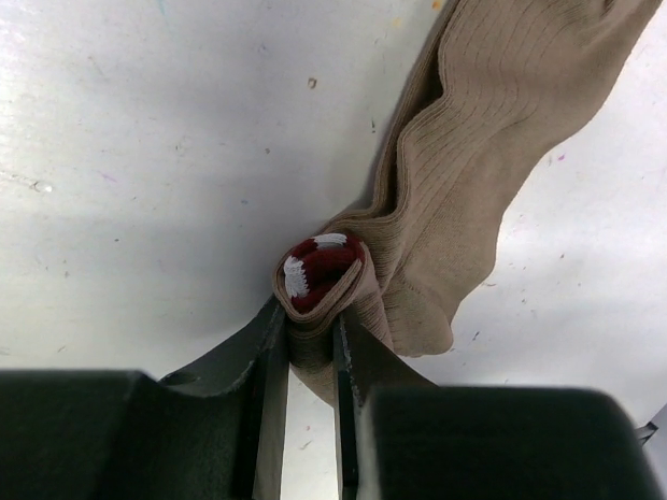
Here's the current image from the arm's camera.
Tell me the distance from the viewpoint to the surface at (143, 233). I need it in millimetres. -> 121
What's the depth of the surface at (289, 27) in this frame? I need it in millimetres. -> 108
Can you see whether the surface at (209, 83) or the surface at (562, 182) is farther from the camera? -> surface at (562, 182)
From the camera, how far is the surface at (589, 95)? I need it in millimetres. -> 155
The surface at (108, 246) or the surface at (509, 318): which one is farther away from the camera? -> surface at (509, 318)
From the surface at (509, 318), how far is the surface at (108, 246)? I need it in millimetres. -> 208
